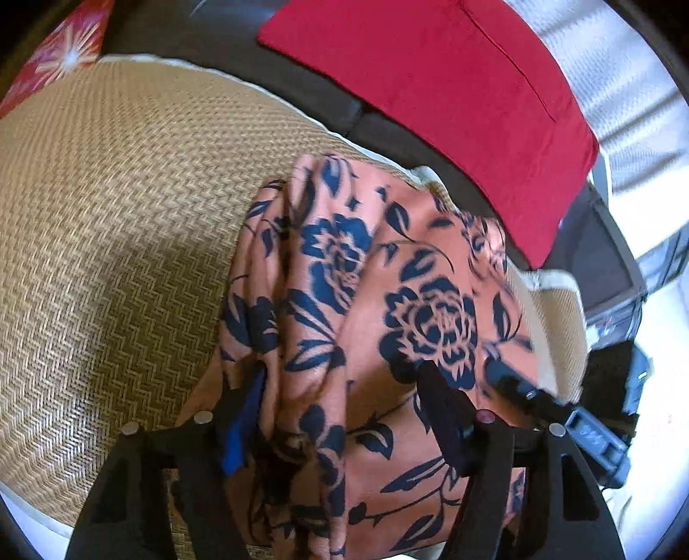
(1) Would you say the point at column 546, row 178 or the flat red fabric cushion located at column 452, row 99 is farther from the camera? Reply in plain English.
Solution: The point at column 546, row 178.
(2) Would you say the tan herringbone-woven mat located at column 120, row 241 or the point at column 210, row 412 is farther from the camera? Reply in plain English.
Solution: The tan herringbone-woven mat located at column 120, row 241.
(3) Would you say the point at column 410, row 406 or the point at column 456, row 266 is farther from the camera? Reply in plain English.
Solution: The point at column 456, row 266.
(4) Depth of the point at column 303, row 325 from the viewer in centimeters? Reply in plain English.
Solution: The camera is 8.9cm from the point at column 303, row 325.
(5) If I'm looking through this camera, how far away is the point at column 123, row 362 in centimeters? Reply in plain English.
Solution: Roughly 9.4cm.
